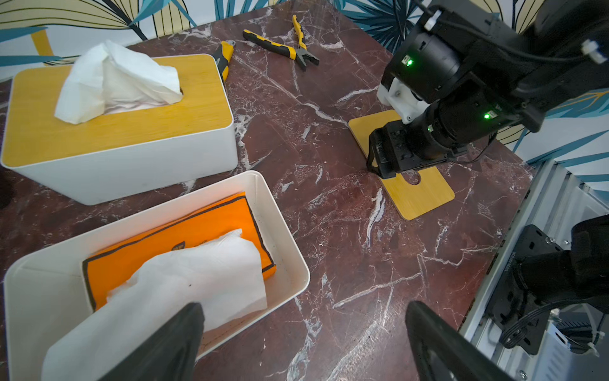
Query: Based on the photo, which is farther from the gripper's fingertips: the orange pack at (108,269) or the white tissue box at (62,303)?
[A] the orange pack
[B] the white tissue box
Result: B
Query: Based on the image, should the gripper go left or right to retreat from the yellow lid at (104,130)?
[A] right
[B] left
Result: A
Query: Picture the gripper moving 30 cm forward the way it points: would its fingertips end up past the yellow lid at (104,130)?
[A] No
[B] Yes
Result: B
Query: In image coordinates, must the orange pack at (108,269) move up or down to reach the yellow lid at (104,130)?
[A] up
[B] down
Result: A
